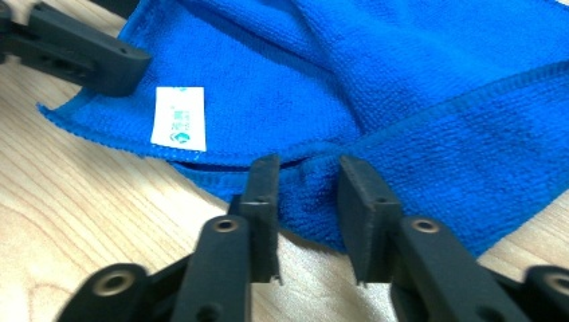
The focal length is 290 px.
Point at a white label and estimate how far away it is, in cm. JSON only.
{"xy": [179, 130], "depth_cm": 10.6}
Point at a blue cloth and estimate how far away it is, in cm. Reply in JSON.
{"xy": [411, 83], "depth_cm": 11.4}
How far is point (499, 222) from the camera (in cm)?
8.5
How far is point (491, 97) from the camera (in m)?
0.103
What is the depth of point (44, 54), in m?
0.104
